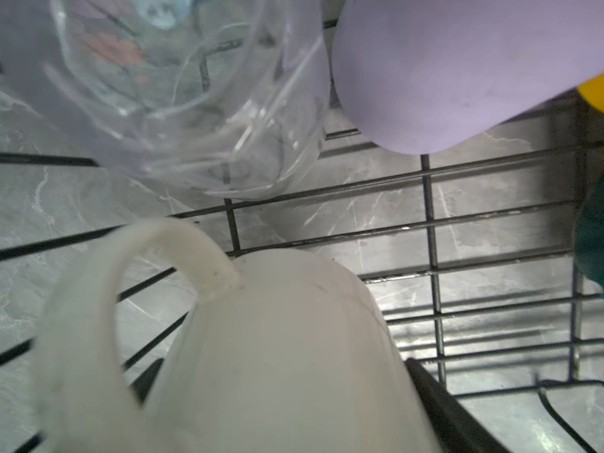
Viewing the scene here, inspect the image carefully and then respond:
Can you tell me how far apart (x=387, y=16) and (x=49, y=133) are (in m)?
0.20

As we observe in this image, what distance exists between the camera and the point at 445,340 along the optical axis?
175mm

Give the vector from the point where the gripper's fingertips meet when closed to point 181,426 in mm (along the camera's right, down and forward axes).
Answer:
(-19, -14, -43)

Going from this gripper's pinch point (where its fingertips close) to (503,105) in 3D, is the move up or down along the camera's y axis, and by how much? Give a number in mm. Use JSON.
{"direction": "up", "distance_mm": 85}

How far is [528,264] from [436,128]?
0.13m

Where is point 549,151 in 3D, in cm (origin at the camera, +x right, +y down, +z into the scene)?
(14.4, -4.1, 15.7)

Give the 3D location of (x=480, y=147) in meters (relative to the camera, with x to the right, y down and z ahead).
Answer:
(0.107, -0.045, 0.159)

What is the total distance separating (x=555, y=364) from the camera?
0.18m

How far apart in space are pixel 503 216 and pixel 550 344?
3.45 inches

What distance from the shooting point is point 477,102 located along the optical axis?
0.08 meters

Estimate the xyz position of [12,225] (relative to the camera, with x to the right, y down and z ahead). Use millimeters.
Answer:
(-198, -1, 162)

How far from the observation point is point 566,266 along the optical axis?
170mm

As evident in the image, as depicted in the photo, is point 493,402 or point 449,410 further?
point 493,402

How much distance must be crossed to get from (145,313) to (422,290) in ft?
0.62

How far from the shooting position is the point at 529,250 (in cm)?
16.9

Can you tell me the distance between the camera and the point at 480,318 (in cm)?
17.4

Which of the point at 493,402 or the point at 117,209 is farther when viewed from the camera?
the point at 493,402

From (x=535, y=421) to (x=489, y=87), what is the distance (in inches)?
8.98

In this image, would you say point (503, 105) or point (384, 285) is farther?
point (384, 285)

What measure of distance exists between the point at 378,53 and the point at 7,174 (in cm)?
23.4

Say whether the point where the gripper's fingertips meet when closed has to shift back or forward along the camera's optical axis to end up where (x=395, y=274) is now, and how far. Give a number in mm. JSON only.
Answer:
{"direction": "forward", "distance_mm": 75}

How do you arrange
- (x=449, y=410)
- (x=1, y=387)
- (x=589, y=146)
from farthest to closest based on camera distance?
1. (x=1, y=387)
2. (x=589, y=146)
3. (x=449, y=410)

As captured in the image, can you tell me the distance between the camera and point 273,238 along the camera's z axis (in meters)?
0.16

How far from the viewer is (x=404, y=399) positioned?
0.224 ft

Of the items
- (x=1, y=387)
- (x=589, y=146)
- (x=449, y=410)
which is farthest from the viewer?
(x=1, y=387)

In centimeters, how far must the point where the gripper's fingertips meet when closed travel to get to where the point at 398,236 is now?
10.9

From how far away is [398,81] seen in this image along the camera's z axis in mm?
85
